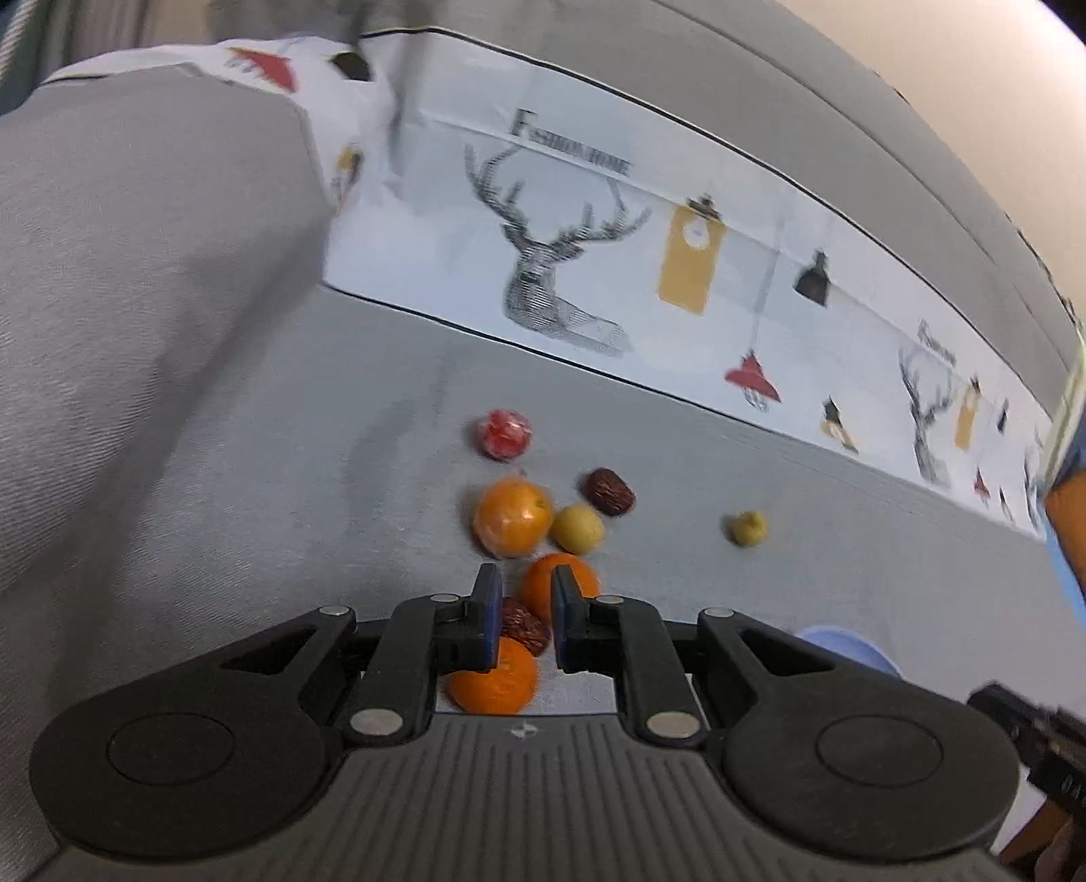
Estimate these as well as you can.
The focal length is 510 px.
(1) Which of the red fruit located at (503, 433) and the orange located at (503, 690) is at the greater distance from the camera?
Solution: The red fruit.
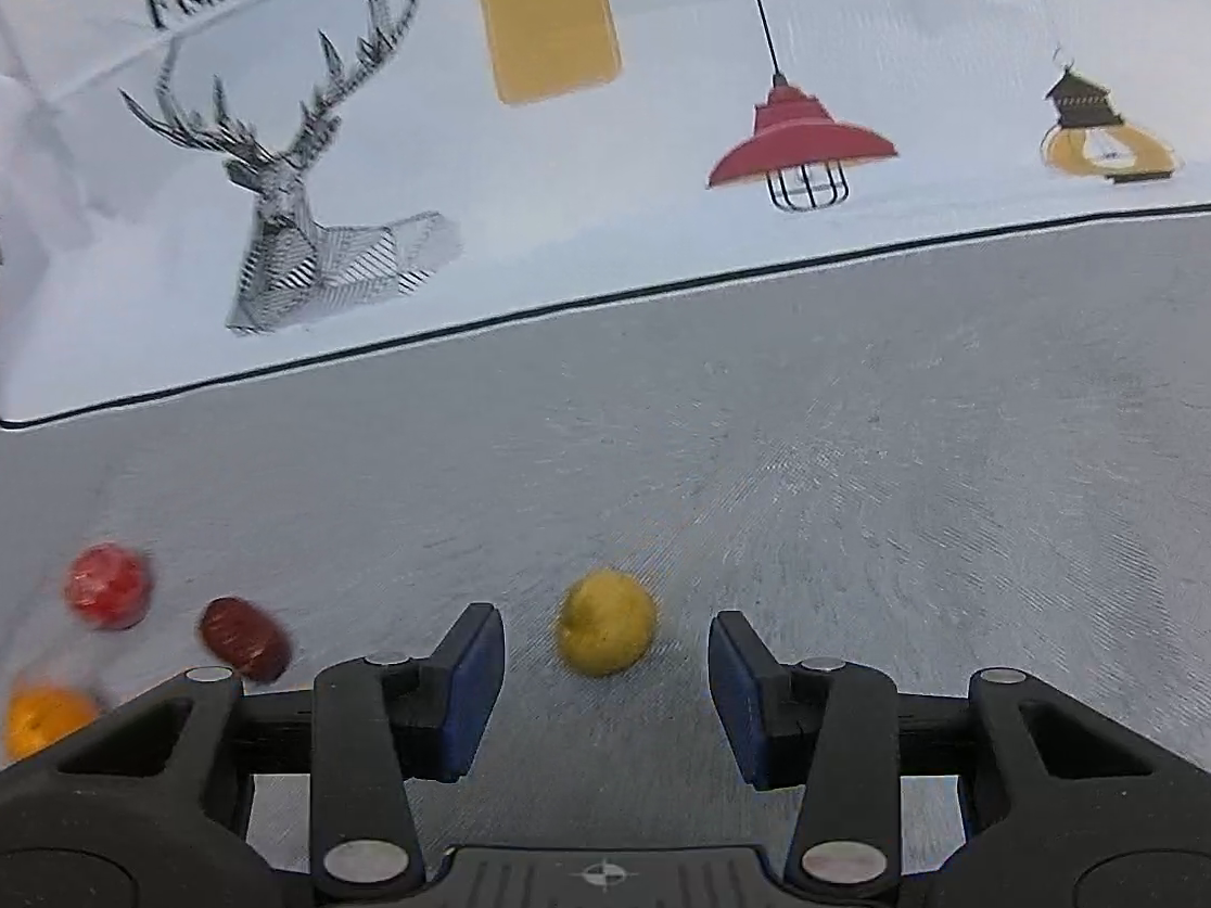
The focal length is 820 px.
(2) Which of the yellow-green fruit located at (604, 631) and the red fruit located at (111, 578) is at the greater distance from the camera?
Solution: The red fruit.
